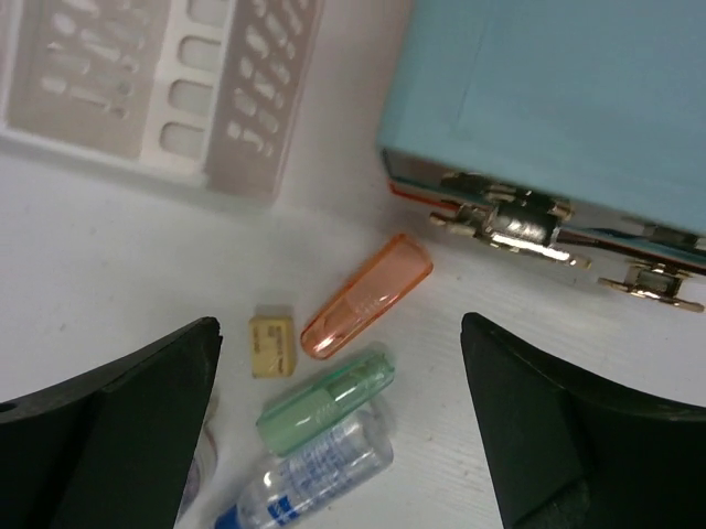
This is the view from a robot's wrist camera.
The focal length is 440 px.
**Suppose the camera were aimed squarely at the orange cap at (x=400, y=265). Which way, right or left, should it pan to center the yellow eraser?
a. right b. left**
b.

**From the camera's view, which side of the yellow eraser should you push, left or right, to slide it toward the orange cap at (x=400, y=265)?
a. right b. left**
b.

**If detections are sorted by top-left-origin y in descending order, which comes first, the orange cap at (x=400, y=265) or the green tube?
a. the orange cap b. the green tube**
b.

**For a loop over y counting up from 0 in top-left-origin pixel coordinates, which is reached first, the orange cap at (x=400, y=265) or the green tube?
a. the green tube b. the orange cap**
b.

